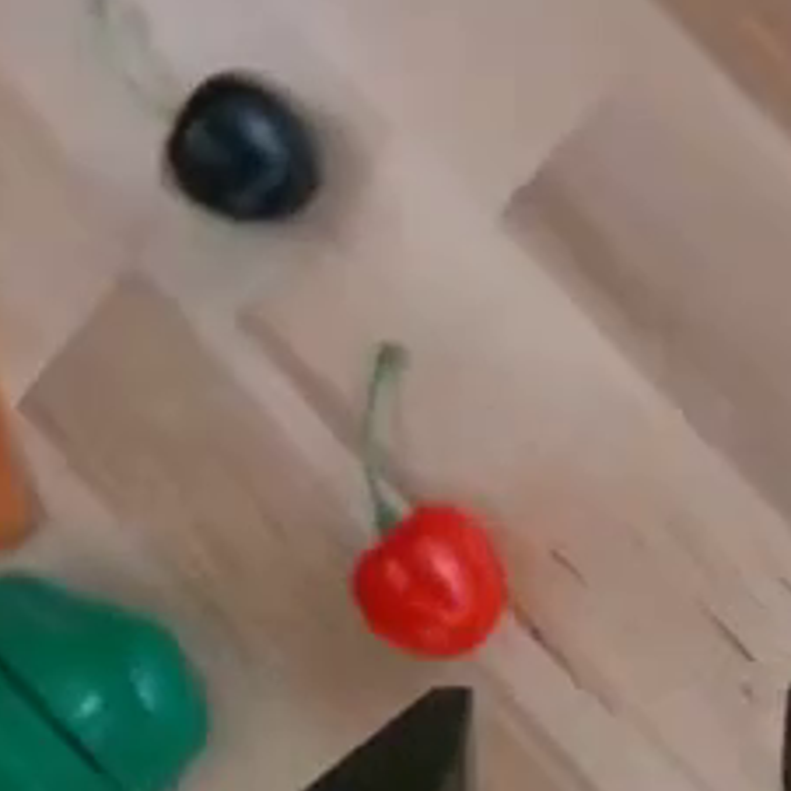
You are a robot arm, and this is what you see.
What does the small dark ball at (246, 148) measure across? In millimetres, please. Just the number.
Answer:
25
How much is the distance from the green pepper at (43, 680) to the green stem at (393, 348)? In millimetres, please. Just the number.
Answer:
81
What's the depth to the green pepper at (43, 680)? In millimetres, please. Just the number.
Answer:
184
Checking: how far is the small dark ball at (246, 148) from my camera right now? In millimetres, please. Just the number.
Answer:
186
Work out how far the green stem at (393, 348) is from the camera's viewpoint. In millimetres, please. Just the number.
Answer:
203
